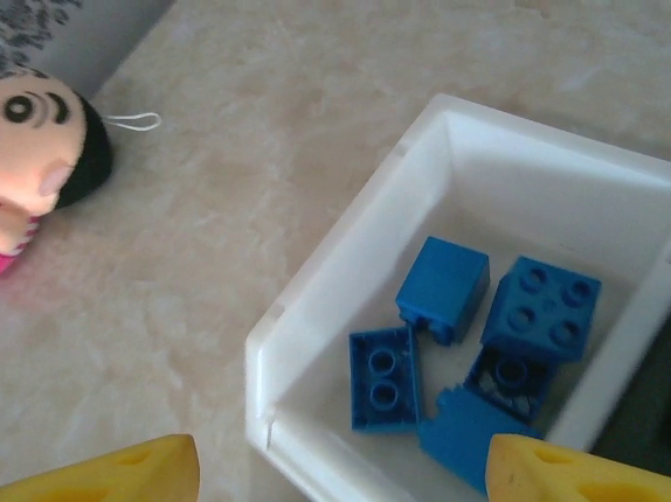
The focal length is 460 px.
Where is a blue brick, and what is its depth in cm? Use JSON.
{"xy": [385, 378], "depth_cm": 22.1}
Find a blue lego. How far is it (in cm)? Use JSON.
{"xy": [440, 297], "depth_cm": 21.6}
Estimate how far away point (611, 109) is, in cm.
26.5
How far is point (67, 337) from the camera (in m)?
0.329
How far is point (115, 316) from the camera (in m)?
0.322
